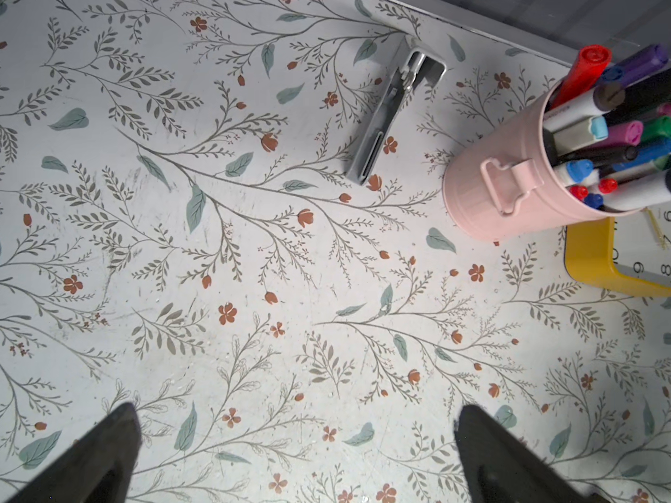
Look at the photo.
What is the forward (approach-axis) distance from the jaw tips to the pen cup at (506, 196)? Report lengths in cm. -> Roughly 16.3 centimeters ahead of the tips.
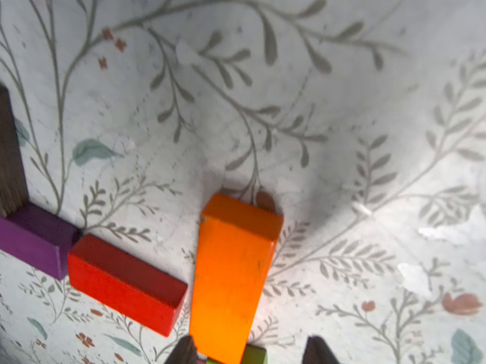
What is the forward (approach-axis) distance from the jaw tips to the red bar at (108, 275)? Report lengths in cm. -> Roughly 4.8 centimeters ahead of the tips.
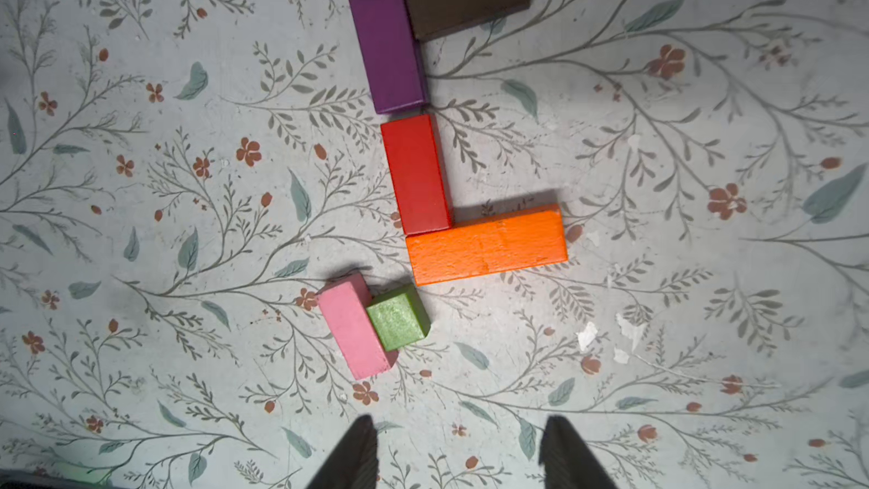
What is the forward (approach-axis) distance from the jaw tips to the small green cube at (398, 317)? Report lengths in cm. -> Roughly 11.8 centimeters ahead of the tips.
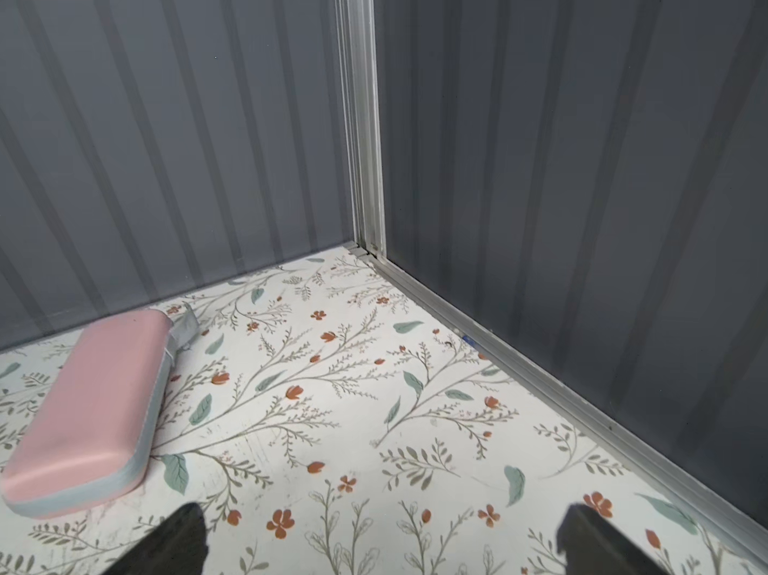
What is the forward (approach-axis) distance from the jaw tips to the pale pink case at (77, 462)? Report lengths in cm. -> Roughly 10.1 centimeters ahead of the tips.
